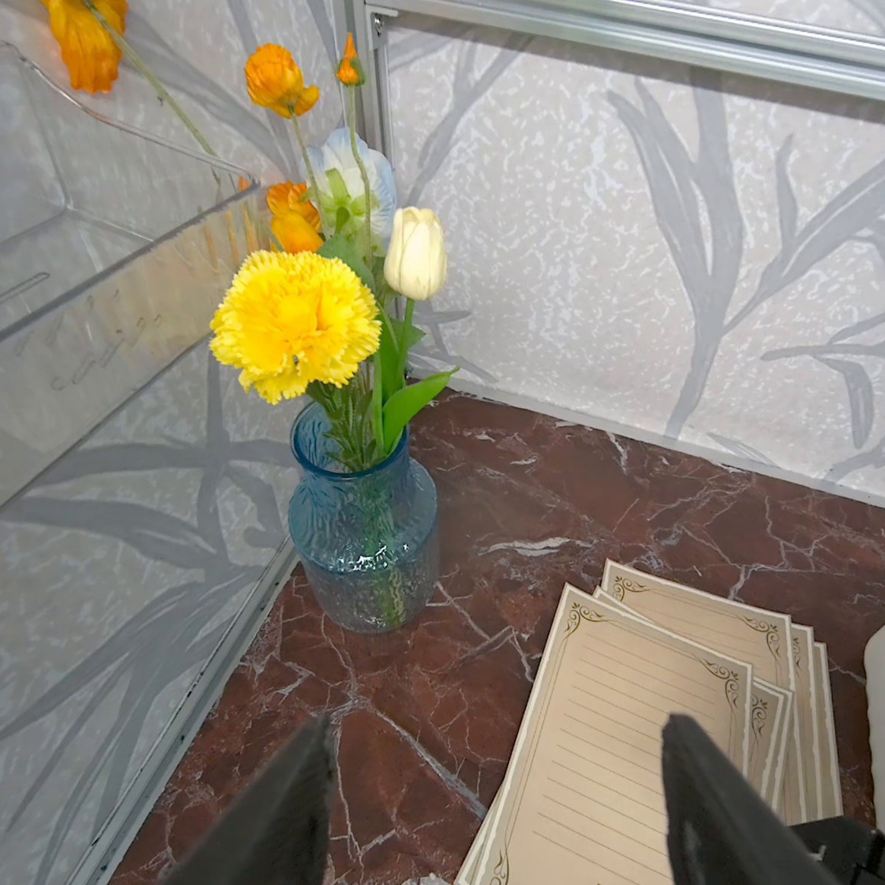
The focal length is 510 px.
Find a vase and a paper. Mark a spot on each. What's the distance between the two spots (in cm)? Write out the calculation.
Vase: pixel (361, 517), depth ≈ 37.1 cm
Paper: pixel (574, 849), depth ≈ 38.0 cm
Gap in the image plane ≈ 28.1 cm
Depth gap = 38.0 − 37.1 = 0.9 cm
Straight-line distance = √(gap in the image plane² + depth gap²) = √(28.1² + 0.9²) = 28.1 cm
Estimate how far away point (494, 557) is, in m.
0.528
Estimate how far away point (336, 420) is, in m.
0.300
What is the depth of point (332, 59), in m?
0.447
